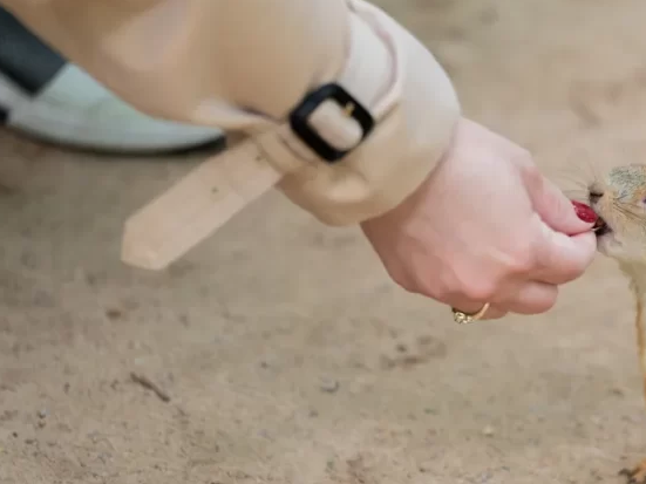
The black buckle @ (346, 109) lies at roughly 0.812 metres from the camera.
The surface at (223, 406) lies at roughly 1.165 metres from the camera.
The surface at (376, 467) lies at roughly 1.112 metres from the camera.
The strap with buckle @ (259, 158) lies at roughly 0.838 metres from the camera.
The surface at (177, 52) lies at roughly 0.785 metres from the camera.
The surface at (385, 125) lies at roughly 0.827 metres from the camera.
